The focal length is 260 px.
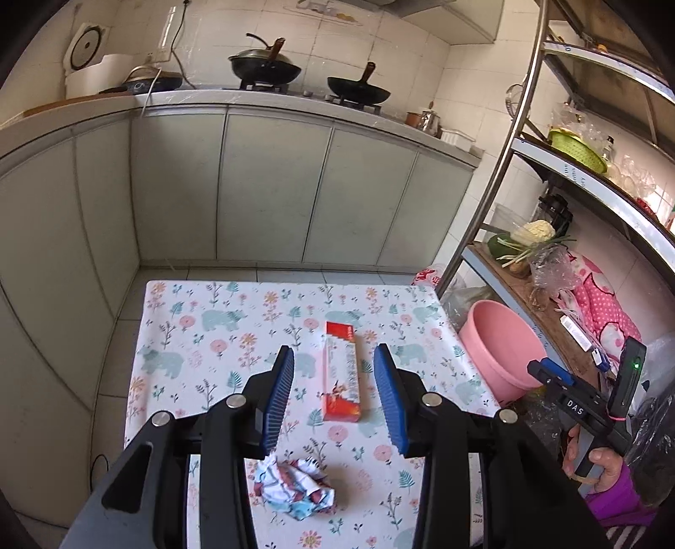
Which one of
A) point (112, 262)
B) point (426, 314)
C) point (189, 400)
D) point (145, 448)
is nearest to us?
point (145, 448)

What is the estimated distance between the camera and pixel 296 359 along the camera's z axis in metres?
0.325

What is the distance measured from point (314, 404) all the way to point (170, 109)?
38.58 inches

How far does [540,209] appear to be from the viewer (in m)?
0.680

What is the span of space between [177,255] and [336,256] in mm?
753

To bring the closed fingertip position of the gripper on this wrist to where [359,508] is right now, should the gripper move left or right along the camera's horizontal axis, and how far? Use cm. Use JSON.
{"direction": "right", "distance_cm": 2.4}

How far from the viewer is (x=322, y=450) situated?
0.240 meters

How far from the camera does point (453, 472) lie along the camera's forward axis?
47 millimetres

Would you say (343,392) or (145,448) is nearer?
(145,448)

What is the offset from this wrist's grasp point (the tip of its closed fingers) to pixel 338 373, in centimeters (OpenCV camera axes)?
(0.3, 6.8, 16.6)

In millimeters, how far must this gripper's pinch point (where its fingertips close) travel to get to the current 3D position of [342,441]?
184

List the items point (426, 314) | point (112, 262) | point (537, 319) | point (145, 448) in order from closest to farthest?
point (145, 448) < point (426, 314) < point (537, 319) < point (112, 262)

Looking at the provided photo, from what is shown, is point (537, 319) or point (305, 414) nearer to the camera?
point (305, 414)

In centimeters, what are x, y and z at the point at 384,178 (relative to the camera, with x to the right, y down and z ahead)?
(21.2, -46.9, 103.9)

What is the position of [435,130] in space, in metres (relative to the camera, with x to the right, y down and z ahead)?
(0.551, -0.863, 1.169)

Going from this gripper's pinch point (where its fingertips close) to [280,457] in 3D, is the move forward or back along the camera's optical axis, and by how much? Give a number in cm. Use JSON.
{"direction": "forward", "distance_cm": 9.1}

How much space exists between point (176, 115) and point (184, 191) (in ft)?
0.997

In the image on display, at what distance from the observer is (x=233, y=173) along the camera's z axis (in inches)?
33.51

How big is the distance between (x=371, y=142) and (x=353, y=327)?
83.0 cm

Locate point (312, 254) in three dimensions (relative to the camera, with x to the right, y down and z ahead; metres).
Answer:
(-0.109, -0.154, 1.212)

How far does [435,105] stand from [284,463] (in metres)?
1.871

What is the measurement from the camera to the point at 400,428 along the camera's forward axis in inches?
2.76

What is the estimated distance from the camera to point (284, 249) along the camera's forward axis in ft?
3.767

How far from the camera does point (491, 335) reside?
1.735 ft

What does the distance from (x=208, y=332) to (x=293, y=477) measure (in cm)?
22.2

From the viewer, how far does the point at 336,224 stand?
1.137m

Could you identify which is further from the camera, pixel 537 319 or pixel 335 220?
pixel 335 220
